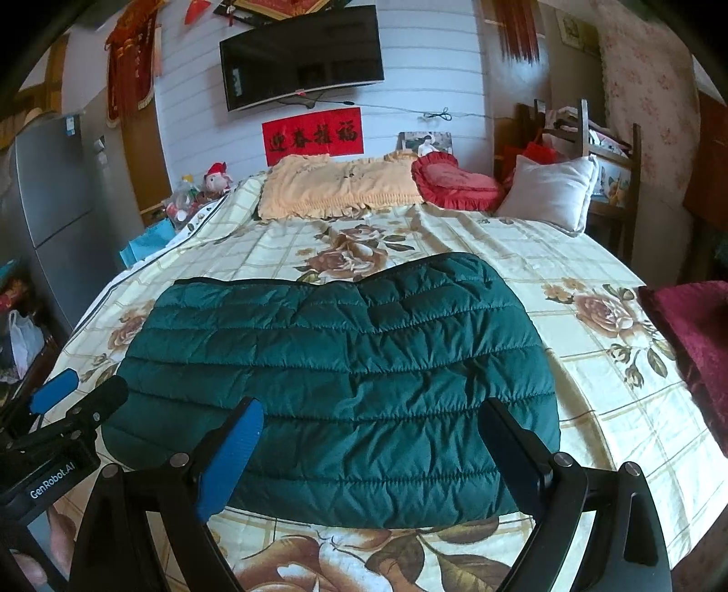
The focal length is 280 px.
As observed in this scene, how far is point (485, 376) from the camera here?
19.4cm

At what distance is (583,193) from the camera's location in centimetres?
63.7

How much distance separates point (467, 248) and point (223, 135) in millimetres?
1356

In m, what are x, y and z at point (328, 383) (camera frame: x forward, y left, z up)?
(0.204, 0.028, -0.044)

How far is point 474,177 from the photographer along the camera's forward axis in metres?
0.95

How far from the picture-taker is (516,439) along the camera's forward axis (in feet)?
0.25

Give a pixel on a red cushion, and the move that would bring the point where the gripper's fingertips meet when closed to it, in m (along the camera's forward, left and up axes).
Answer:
[455,180], offset (0.819, -0.343, 0.590)

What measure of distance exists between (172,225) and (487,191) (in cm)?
130.6

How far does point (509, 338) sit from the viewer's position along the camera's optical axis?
21.4cm

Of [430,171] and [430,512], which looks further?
[430,171]

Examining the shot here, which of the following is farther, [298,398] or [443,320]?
[443,320]

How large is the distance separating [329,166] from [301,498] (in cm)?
122.1

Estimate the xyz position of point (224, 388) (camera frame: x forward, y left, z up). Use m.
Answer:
(0.199, 0.112, -0.051)

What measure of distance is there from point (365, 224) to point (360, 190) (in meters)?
0.35

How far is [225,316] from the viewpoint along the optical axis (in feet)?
0.86

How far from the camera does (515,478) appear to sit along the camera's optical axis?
70 mm

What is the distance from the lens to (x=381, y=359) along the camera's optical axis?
0.22 m

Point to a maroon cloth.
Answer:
(692, 333)

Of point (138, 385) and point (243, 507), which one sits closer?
point (243, 507)
